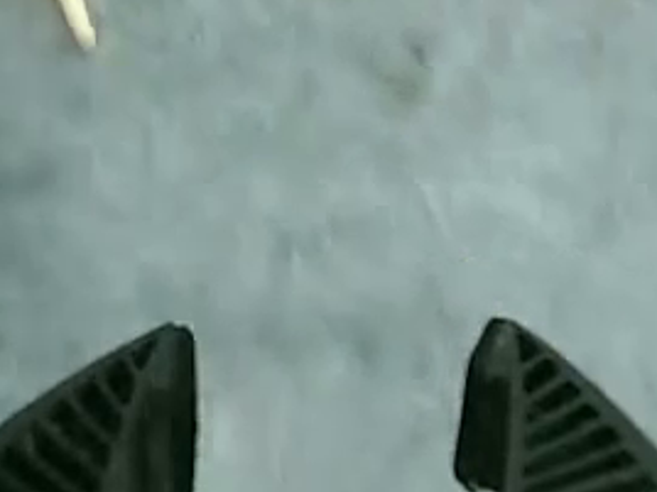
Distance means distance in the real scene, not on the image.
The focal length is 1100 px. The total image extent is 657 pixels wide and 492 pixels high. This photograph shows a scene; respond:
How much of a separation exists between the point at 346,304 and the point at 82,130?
6.7cm

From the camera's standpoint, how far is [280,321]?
0.23 m

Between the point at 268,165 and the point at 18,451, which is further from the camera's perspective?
the point at 268,165

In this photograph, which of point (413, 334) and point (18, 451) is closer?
point (18, 451)

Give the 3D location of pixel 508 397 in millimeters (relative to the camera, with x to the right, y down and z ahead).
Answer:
(18, 15, 117)

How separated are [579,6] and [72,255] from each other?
5.36 inches

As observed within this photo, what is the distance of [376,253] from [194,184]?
4.2cm

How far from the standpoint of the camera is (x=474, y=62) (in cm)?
25.7

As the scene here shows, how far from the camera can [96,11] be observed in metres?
0.24

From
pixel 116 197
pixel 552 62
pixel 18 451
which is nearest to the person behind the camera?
pixel 18 451

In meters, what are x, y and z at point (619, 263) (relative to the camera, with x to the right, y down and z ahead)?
(0.065, 0.004, 0.254)

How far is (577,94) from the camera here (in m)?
0.26

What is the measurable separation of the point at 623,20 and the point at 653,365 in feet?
0.28

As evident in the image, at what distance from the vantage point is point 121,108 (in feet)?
0.76

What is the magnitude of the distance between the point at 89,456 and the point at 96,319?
0.12 m

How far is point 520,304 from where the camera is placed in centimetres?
24.5

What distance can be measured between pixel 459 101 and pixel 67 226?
9.3cm

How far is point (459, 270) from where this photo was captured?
0.797ft

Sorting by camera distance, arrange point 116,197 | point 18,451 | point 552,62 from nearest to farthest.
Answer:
point 18,451 < point 116,197 < point 552,62

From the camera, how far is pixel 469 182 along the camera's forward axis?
0.25 meters

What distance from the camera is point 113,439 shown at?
0.11 meters

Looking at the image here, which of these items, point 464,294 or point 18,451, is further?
point 464,294

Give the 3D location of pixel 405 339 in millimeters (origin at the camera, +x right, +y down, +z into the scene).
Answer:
(16, 19, 236)
